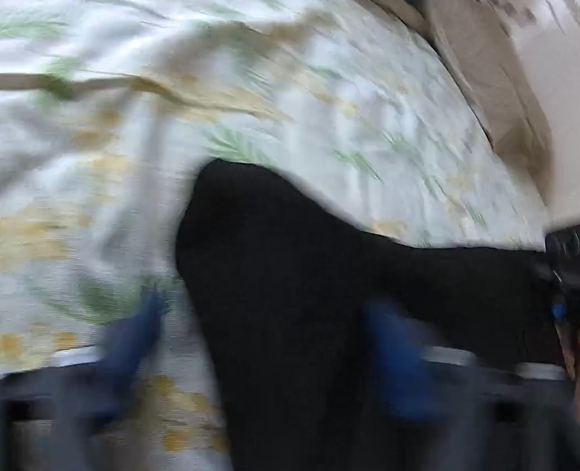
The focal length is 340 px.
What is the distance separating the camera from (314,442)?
10.4cm

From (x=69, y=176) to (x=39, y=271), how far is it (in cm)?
3.8

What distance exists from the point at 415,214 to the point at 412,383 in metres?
0.196

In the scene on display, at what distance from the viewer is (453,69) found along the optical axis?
60.3 cm

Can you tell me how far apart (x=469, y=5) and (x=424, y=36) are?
18.3 cm

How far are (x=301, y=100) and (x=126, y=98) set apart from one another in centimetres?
13.0

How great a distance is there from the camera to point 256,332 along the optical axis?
12.1 cm

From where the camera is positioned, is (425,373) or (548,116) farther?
(548,116)

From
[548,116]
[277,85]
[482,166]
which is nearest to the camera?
[277,85]

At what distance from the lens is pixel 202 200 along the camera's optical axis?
0.139 metres

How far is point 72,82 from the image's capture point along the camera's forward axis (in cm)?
11.7

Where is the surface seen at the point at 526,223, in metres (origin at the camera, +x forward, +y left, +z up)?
(0.517, -0.436, 0.009)

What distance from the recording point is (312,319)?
0.422ft

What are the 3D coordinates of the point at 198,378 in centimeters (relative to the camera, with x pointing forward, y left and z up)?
(11.1, 3.1, -5.2)

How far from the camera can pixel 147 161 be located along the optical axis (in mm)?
130

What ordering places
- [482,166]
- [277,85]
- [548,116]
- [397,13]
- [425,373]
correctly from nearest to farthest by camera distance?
[425,373] < [277,85] < [482,166] < [397,13] < [548,116]

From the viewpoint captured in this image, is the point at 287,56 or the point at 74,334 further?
the point at 287,56

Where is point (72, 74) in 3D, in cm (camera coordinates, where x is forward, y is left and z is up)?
(11.8, 9.7, 7.1)

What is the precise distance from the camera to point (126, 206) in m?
0.117

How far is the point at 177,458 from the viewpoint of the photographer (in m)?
0.093

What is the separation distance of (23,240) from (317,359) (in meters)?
0.111

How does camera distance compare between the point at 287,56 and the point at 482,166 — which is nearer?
the point at 287,56

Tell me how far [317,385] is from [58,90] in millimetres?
159
